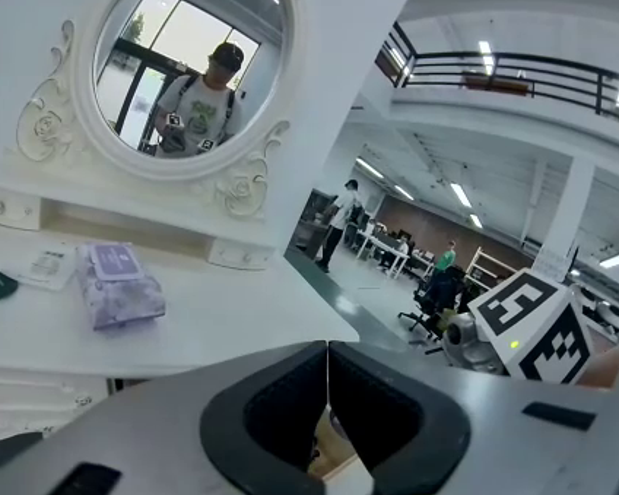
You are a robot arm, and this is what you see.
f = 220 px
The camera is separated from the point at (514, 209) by 3.26 metres.
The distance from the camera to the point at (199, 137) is 0.49 metres.
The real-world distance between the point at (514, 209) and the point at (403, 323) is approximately 3.14 metres.
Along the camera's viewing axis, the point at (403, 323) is 3.28 metres out.
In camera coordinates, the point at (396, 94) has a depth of 2.54 metres.
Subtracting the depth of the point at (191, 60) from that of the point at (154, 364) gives -0.17 metres.
